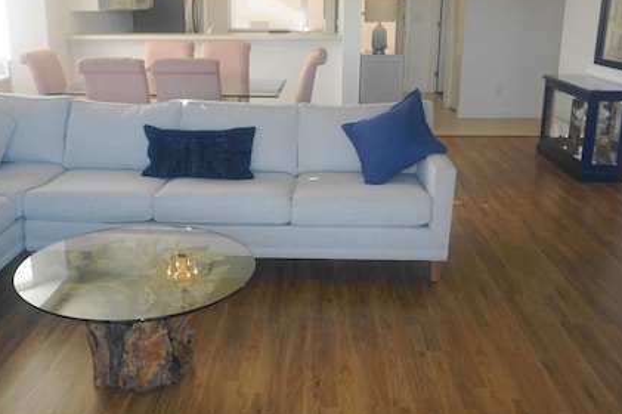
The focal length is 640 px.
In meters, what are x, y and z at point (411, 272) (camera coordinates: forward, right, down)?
(3.67, 0.56, 0.37)

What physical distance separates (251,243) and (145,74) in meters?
1.98

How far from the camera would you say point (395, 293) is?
3405 mm

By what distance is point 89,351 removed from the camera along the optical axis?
278 centimetres

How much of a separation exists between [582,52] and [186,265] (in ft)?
16.6

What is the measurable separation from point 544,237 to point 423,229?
122 centimetres

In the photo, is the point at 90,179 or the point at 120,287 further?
the point at 90,179

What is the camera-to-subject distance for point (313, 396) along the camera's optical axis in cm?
250

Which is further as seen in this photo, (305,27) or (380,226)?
(305,27)

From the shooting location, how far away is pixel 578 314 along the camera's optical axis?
10.5 feet

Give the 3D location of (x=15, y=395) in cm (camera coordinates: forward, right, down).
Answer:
(245, -114, 72)

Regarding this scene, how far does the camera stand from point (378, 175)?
11.7 feet

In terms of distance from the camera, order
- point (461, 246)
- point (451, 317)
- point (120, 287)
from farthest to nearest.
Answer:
point (461, 246) → point (451, 317) → point (120, 287)

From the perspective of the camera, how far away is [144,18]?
823cm

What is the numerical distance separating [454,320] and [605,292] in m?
0.91

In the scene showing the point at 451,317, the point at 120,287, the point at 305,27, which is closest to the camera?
the point at 120,287

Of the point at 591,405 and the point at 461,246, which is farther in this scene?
the point at 461,246

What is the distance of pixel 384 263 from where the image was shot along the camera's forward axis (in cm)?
379

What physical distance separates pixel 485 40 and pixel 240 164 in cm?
526

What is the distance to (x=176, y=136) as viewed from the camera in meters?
3.74

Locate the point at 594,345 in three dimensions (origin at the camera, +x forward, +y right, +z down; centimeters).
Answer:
(293, 124, 60)

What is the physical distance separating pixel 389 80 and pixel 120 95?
3934mm

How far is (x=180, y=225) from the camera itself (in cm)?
337
